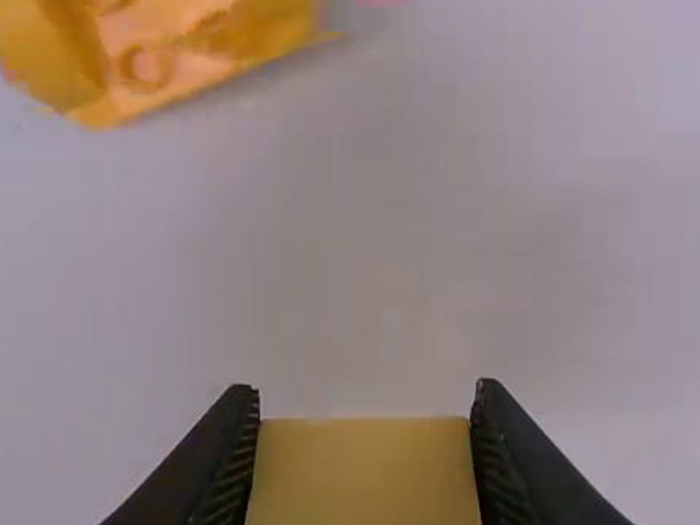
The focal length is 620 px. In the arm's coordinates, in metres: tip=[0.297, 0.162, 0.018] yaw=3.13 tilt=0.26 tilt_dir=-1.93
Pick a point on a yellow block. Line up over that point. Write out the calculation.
Yellow block: at (361, 489)
Where the gripper would land: (362, 416)
Error right in the image ≈ -0.001 m
Error up in the image ≈ -0.003 m
Image right, in the arm's axes = (cos(yaw), sin(yaw)) = (cos(3.13), sin(3.13)) = (-1.000, 0.012)
Image up, in the arm's axes = (-sin(yaw), cos(yaw)) = (-0.012, -1.000)
Move = error right * image right + error up * image up = -0.001 * (-1.000, 0.012) + (-0.003) * (-0.012, -1.000) = (0.001, 0.003) m
New position = tip + move = (0.297, 0.162) + (0.001, 0.003) = (0.298, 0.165) m
Length of the move = sqrt(0.001^2 + 0.003^2) = 0.003 m
Lined up to begin with (within 0.02 m)? 0.003 < 0.02, so yes
